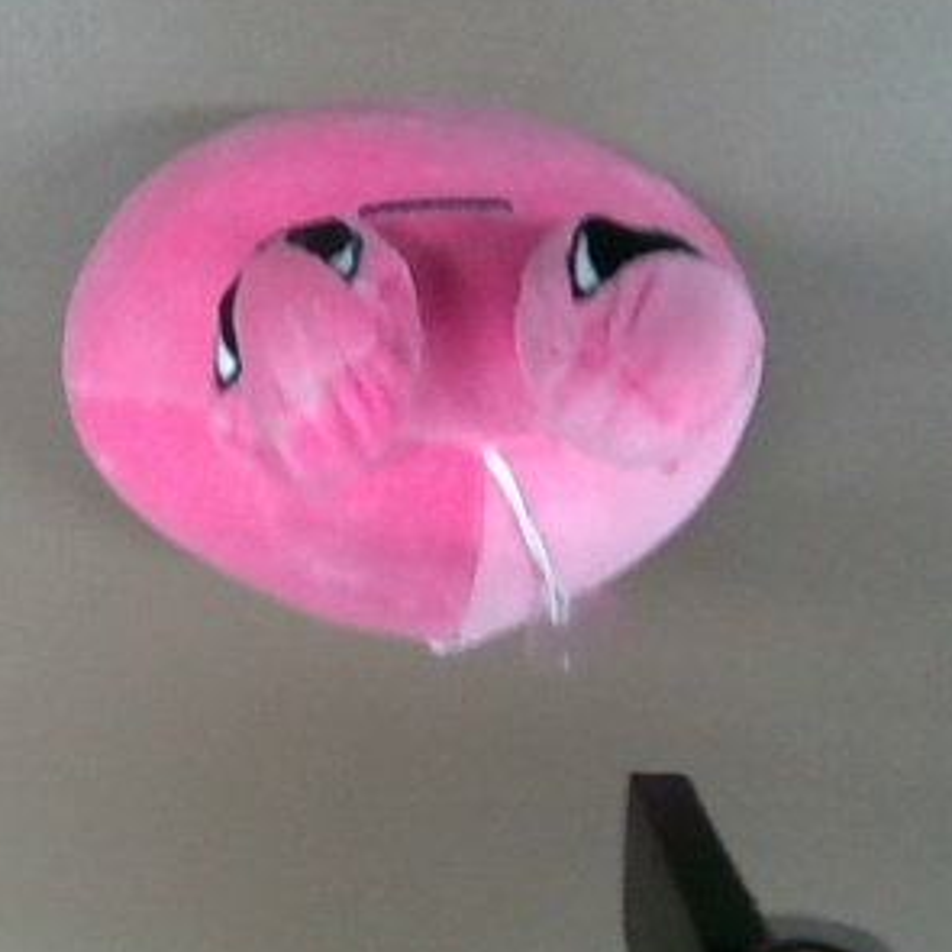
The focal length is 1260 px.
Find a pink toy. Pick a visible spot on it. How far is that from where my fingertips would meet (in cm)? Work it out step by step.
Where the fingertips would meet: at (290, 854), depth ≈ 16.4 cm
Pink toy: at (411, 359), depth ≈ 24.4 cm
Ahead = object depth - fingertip depth = 24.4 - 16.4 = 8.0 cm
Right of the fingertips ≈ 1.9 cm
Down from the fingertips ≈ -6.7 cm
Distance = sqrt(ahead^2 + right^2 + down^2) = sqrt(8.0^2 + 1.9^2 + (-6.7)^2) = 10.6 cm
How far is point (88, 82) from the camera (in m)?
0.399
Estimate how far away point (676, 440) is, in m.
0.235
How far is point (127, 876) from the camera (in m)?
0.461
